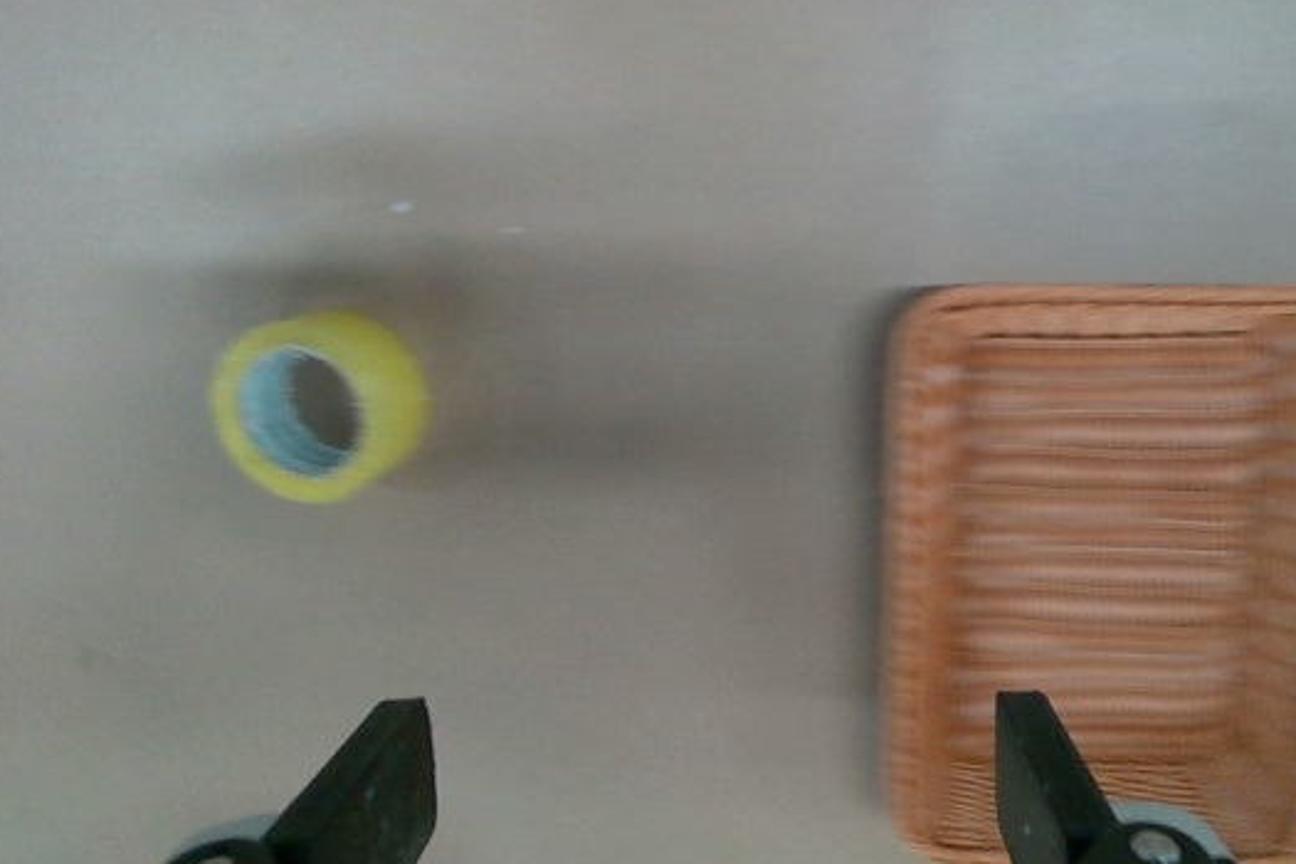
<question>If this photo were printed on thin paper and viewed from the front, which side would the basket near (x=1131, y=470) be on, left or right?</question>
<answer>right</answer>
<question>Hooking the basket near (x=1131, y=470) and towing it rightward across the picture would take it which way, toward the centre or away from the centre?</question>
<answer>away from the centre</answer>
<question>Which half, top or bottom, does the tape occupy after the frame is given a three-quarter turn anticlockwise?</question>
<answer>top</answer>
